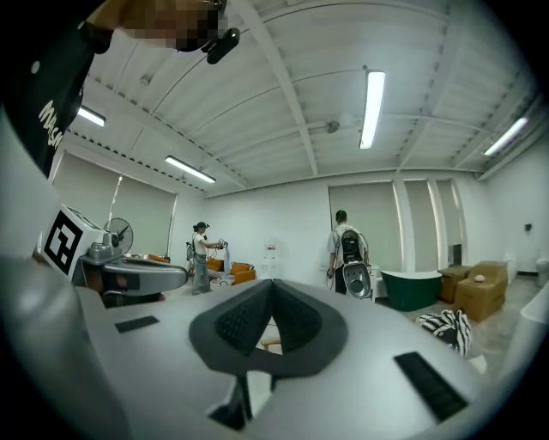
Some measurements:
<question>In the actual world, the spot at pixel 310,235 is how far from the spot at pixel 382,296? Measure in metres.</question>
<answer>around 1.9 m</answer>
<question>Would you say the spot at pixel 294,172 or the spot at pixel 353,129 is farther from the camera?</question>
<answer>the spot at pixel 294,172</answer>
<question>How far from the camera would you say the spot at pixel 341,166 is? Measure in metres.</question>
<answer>around 2.4 m</answer>
